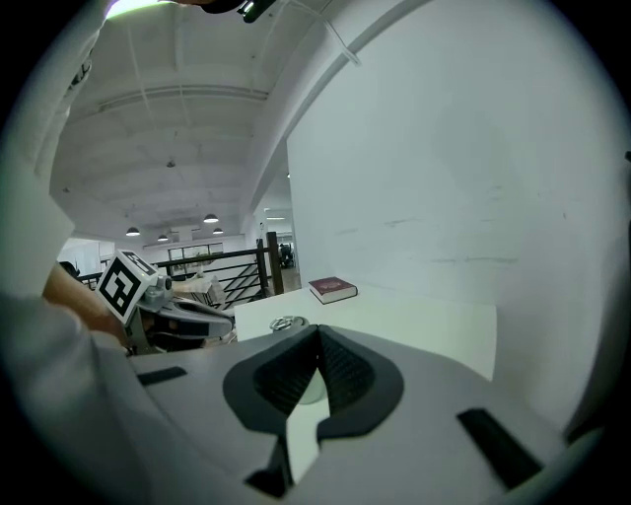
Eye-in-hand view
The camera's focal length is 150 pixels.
depth of point (197, 192)
A rough figure will do. 412cm.
How far is point (307, 172) from me, looking through this camera? A rough figure will do. 111cm.
Point (222, 222) or point (324, 163), which one's closer? Point (324, 163).
point (271, 214) or point (364, 174) nearer to camera Point (364, 174).
In this picture, how far from the camera is point (199, 208)? A rough figure will do. 445cm.
